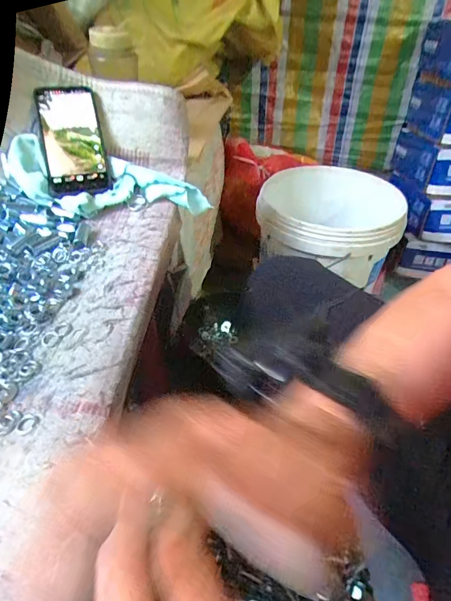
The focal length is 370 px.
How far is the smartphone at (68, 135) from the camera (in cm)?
48.6
